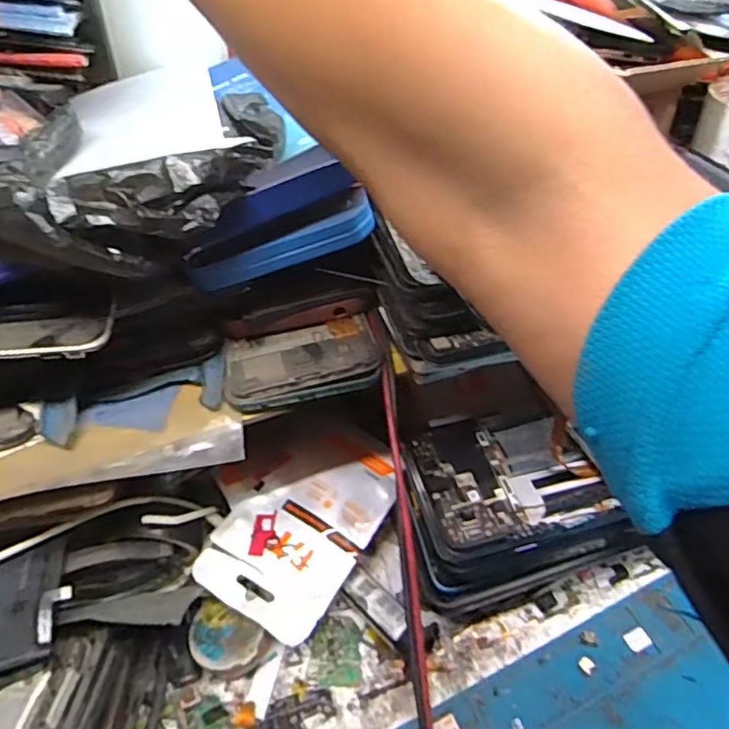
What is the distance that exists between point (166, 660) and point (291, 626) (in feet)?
0.250

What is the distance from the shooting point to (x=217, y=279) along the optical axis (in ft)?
0.857

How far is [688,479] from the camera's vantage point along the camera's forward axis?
0.111 metres

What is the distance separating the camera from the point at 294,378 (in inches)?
10.92

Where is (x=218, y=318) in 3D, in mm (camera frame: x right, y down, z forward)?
(-73, -25, 295)

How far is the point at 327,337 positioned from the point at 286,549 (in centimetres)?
12.4

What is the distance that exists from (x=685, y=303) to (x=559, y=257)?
2.8 centimetres

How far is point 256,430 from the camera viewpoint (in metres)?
0.383

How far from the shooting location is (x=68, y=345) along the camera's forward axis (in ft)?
0.793

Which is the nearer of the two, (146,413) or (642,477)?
(642,477)

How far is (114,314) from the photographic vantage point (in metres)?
0.262

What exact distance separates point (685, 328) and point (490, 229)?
0.051m

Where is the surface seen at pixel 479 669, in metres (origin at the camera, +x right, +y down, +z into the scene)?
(0.063, 0.160, 0.332)

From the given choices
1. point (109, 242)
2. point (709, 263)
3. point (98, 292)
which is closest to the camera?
point (709, 263)

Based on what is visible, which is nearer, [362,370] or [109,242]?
[109,242]

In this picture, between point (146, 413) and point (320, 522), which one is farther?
point (320, 522)

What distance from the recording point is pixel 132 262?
21.1cm

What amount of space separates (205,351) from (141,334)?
0.102 feet

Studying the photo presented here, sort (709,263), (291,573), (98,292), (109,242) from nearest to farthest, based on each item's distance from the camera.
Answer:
(709,263), (109,242), (98,292), (291,573)

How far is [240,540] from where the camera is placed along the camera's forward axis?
344mm

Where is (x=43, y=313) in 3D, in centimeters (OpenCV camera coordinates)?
(-13.3, -2.3, 25.0)

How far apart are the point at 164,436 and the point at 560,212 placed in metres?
0.210

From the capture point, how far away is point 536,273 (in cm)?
13.0
